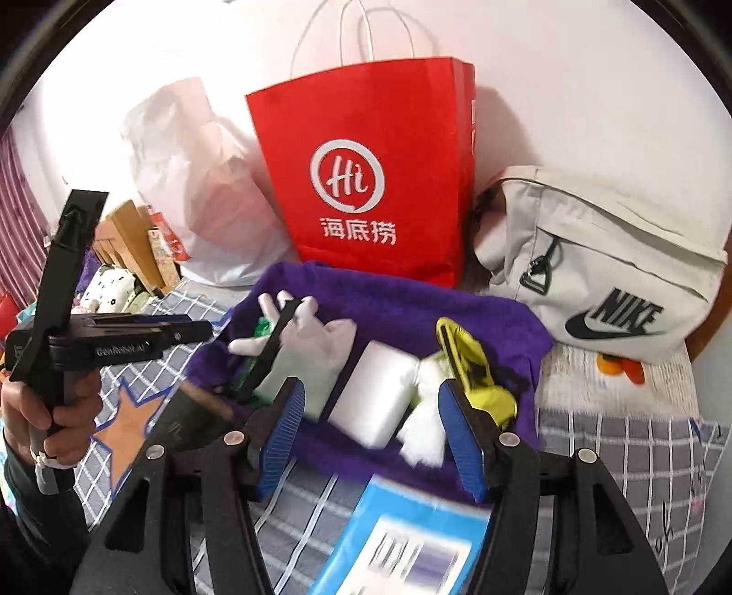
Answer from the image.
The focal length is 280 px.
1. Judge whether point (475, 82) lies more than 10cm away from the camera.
yes
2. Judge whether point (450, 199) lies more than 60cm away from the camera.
no
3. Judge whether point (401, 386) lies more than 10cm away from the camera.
yes
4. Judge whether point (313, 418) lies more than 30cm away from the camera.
no
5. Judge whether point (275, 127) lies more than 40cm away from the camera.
no
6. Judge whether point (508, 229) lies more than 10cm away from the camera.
yes
